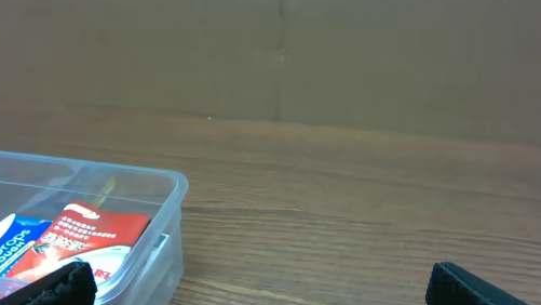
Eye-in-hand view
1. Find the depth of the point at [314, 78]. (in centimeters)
Roughly 60.1 cm from the viewpoint.
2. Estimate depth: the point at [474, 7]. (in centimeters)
The point at [474, 7] sits about 51.3 cm away.
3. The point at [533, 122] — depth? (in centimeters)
Somewhere near 57.1 cm.
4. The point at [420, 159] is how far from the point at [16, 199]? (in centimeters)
About 51.4 cm, straight-line.
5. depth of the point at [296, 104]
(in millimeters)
That's 628 mm.
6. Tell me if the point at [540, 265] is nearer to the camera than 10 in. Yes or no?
no
